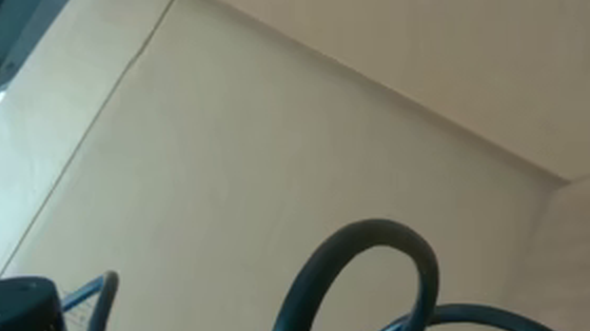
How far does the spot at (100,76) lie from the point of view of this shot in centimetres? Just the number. 106.5
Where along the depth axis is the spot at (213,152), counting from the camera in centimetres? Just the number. 104.6
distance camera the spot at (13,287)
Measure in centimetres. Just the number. 25.4
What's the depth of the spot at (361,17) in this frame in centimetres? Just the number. 84.7
